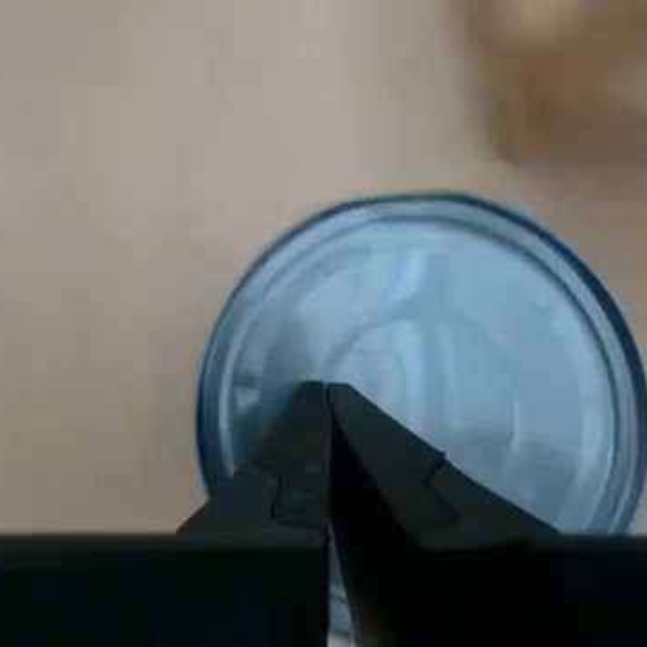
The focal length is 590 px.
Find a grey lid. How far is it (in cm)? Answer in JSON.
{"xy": [419, 299], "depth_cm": 11.7}
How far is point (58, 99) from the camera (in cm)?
12.3
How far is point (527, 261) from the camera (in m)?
0.12
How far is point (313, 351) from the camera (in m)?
0.12
